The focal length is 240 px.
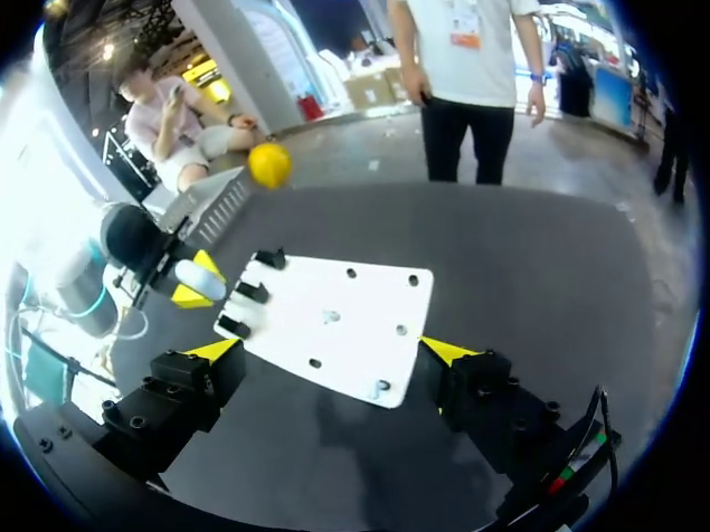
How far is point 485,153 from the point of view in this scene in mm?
676

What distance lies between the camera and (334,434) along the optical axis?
19.7cm

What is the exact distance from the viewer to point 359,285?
292 mm

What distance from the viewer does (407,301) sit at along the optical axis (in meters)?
0.258

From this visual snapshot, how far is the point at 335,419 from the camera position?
207mm

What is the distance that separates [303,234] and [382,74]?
9.095 ft

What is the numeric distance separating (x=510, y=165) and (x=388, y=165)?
95.5cm

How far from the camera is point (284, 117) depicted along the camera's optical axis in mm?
2601

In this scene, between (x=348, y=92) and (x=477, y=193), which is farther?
(x=348, y=92)

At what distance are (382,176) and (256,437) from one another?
174.9cm

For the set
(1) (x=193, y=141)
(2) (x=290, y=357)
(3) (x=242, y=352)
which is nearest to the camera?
(3) (x=242, y=352)

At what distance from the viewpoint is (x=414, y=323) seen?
241mm

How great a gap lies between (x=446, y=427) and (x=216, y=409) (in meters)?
0.198

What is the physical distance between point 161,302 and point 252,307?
1.094ft

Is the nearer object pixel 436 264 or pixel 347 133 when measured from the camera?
pixel 436 264

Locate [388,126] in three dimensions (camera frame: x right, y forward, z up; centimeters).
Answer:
(38.4, 224.1, 150.8)

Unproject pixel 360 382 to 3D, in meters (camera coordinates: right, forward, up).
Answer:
(0.007, 0.221, -0.119)

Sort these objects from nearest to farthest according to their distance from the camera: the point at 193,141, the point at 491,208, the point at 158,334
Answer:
the point at 491,208
the point at 158,334
the point at 193,141

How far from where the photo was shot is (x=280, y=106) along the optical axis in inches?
96.05

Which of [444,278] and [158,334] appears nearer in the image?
[444,278]

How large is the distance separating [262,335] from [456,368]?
0.913 feet

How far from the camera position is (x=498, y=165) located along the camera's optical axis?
2.291ft

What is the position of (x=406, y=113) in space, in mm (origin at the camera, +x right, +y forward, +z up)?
(650, 2390, 1838)
